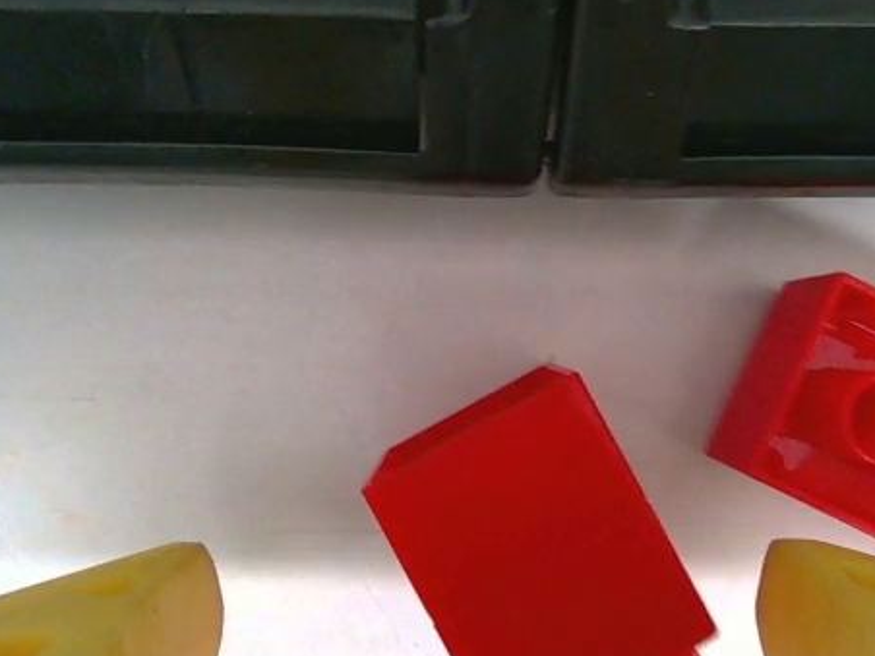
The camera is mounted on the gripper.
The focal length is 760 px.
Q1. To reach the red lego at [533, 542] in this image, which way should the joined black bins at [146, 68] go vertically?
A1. down

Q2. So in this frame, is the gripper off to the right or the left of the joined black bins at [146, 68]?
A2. right

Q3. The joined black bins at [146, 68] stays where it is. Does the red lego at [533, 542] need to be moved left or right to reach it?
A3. left

